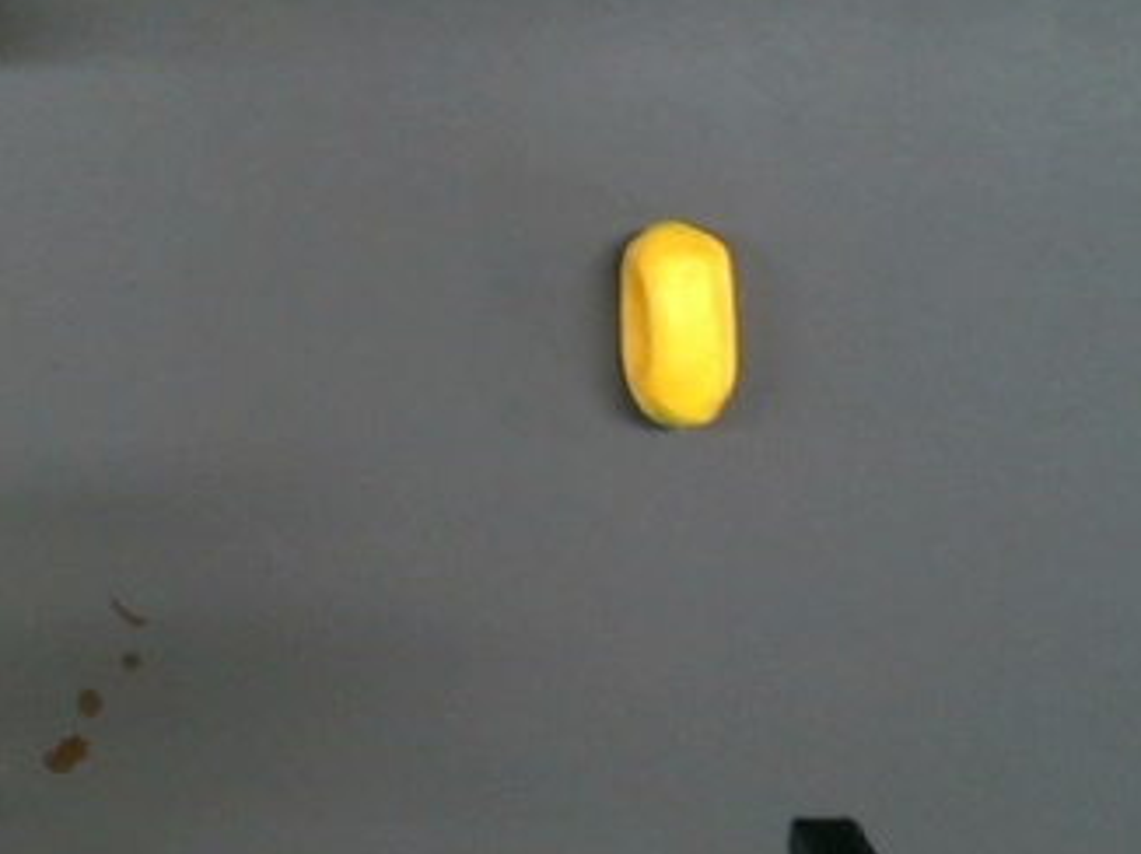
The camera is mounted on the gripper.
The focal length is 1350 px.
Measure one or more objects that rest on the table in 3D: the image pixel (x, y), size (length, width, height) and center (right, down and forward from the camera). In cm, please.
yellow object: [677, 292], [7.6, 4.4, 4.4], [4.2, -4.2, 54.5] cm

